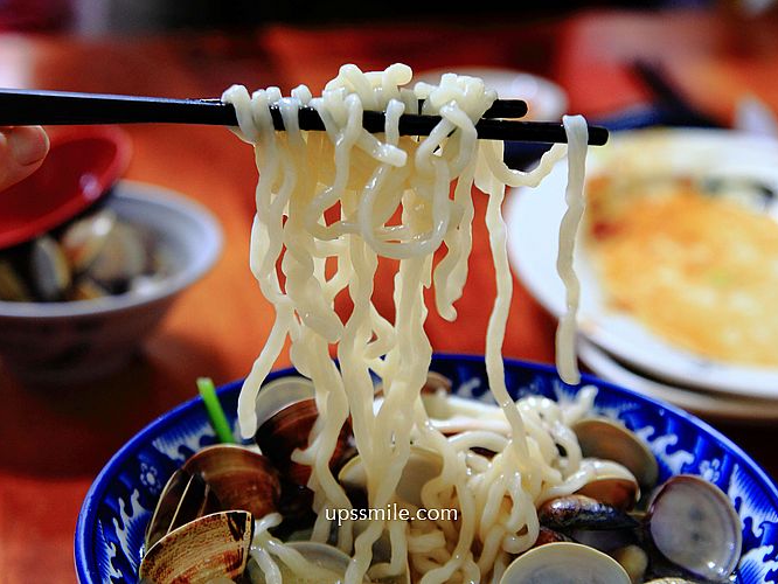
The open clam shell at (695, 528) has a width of 33 mm.
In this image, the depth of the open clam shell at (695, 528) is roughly 403 mm.
